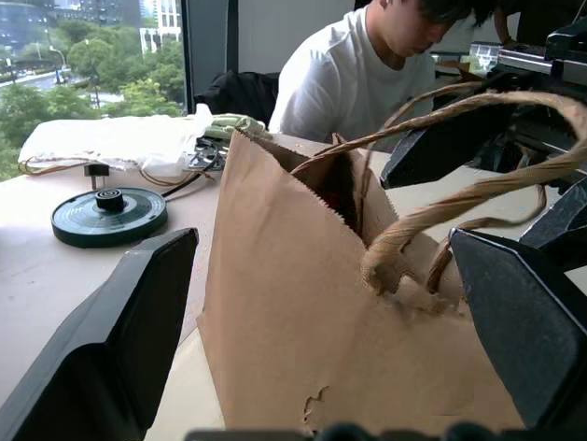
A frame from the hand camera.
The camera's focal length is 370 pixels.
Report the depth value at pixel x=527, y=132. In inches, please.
6.5 inches
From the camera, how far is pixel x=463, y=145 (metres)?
0.172 metres
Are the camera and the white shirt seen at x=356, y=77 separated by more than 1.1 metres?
no
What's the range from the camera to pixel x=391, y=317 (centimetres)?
11.3 centimetres
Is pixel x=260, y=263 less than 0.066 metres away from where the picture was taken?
no
